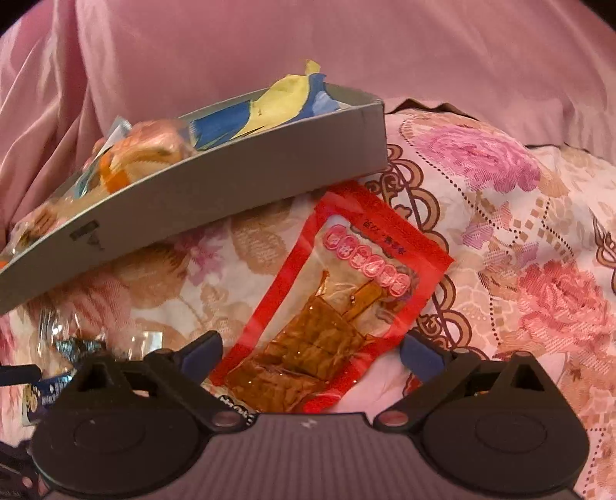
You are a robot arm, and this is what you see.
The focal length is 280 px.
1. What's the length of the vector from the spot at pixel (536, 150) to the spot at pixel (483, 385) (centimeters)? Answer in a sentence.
A string stretched from the spot at pixel (536, 150) to the spot at pixel (483, 385) would measure 31.3 cm.
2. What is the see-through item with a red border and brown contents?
It is a sealed plastic packet with something brown inside.
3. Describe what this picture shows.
A dark gripper is over a red-edged packet lying on a floral cloth, with a filled grey tray beside it and pink fabric behind.
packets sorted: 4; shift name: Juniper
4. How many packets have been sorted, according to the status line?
4 packets
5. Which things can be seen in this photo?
There is a grey tray holding wrapped items, a clear packet with a red border, other small packets, patterned and pink cloth, and a dark gripper.
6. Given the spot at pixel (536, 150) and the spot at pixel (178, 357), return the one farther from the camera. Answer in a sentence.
Ranking the spot at pixel (536, 150) and the spot at pixel (178, 357) by depth, the farther comes out as the spot at pixel (536, 150).
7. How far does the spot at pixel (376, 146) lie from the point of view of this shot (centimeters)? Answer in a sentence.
The spot at pixel (376, 146) sits 12.6 cm from the camera.
